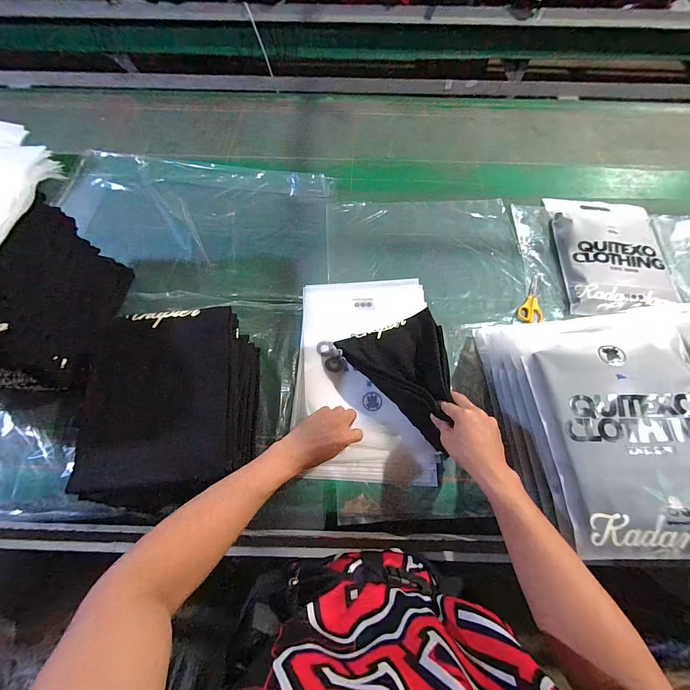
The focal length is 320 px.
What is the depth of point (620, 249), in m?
0.723
